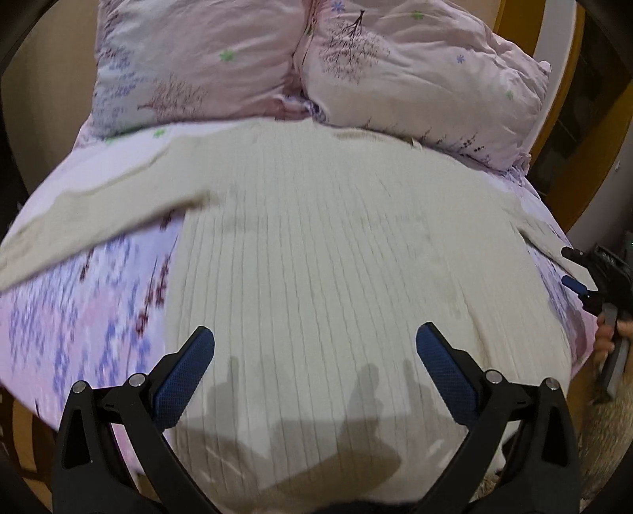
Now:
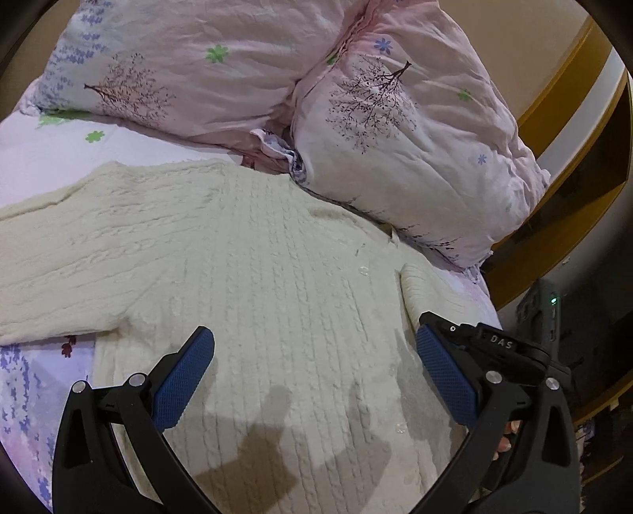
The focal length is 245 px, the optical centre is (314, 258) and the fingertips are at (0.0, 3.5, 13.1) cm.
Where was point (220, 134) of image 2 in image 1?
[252, 106]
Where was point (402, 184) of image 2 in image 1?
[399, 97]
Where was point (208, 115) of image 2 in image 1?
[237, 96]
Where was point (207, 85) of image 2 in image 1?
[229, 77]
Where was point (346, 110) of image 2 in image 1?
[333, 60]
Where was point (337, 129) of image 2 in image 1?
[332, 74]
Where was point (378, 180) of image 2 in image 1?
[378, 100]
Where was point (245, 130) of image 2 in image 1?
[268, 98]
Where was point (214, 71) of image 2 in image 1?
[229, 67]
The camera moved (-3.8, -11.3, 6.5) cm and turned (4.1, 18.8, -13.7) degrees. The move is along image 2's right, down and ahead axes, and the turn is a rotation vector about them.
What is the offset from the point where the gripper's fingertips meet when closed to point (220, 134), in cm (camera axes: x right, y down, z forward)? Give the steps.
Same point in image 1: (252, 106)
Lens distortion: too large to triangulate
Depth ≈ 25.8 cm
Right of the camera ≈ -11.6 cm
Down from the camera ≈ -15.4 cm
From the fingertips = (right, down, depth) - fingertips = (-11.6, -15.4, 25.8) - (0.0, 3.5, 13.1) = (-11.6, -18.9, 12.7) cm
If I closed now, would that point be between the fingertips? no
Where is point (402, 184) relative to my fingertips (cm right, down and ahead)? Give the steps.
Same point in image 1: (399, 97)
Lens distortion: too large to triangulate
Depth ≈ 31.3 cm
Right of the camera ≈ 12.1 cm
Down from the camera ≈ -10.3 cm
From the fingertips = (right, down, depth) - fingertips = (12.1, -10.3, 31.3) - (0.0, 3.5, 13.1) = (12.1, -13.8, 18.2) cm
If I closed now, would that point be between the fingertips? no
